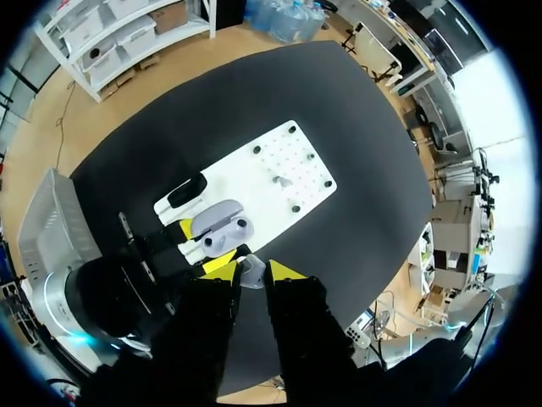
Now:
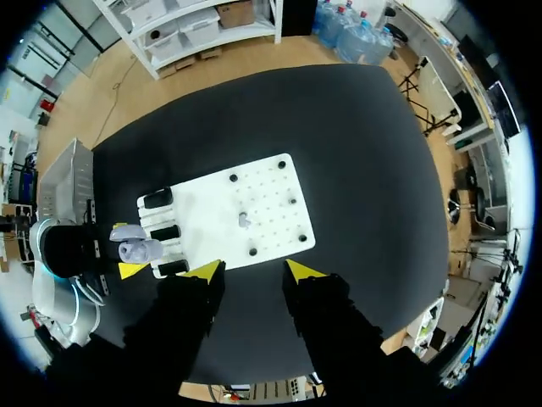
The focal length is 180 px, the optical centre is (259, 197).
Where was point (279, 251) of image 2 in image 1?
[314, 201]
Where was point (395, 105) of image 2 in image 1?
[352, 69]
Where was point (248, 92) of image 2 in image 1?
[237, 76]
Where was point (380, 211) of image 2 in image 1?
[369, 151]
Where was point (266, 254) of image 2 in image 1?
[306, 207]
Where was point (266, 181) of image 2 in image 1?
[283, 145]
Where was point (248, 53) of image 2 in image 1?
[186, 53]
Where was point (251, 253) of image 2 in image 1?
[294, 210]
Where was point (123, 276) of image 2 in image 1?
[210, 276]
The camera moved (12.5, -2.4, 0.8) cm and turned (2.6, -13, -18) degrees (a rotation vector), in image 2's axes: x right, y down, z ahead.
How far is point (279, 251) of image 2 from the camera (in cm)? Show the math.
Same point in image 1: (314, 201)
Lens distortion: small
With the camera's turn undone = (314, 201) rotated by (-2.6, 13, 18) degrees = (357, 235)
Parallax in x = 357 - 279 = 78 px
Pixels from centre = 357 - 259 = 98 px
Depth = (focal length · move right - pixels from centre · move ahead) / parallax = (180 · 12.5 - 98 · 0.8) / 78 = (2250 - 78.4) / 78 = 2171.6 / 78 = 27.8 cm
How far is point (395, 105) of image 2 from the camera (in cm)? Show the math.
Same point in image 1: (352, 69)
Lens distortion: too large to triangulate
Estimated depth ≈ 30.2 cm
